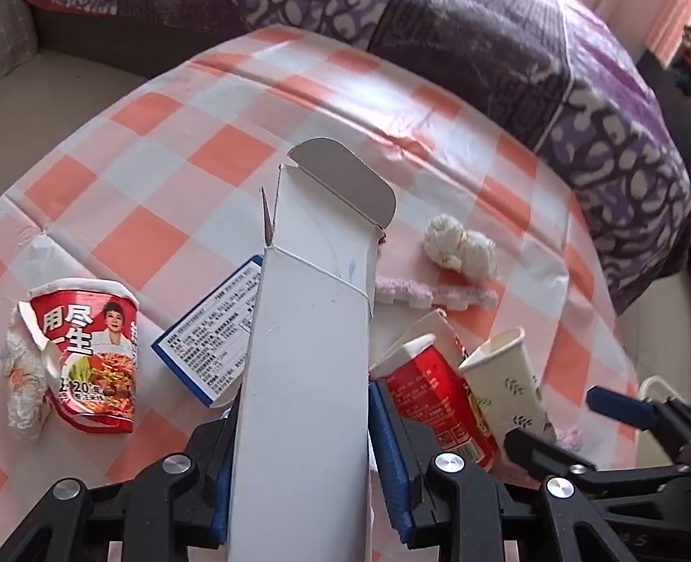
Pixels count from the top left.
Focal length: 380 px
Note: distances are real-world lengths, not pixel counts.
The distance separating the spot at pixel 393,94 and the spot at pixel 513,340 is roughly three hundred six millimetres.
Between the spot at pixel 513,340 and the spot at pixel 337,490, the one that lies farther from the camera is the spot at pixel 513,340.
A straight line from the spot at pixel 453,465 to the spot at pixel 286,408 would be forty-four millimetres long.
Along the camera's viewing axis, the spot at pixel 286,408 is ninety-one millimetres out.
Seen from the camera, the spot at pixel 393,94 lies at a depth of three hundred eighty-two millimetres.
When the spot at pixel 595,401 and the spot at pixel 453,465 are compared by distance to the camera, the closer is the spot at pixel 453,465.
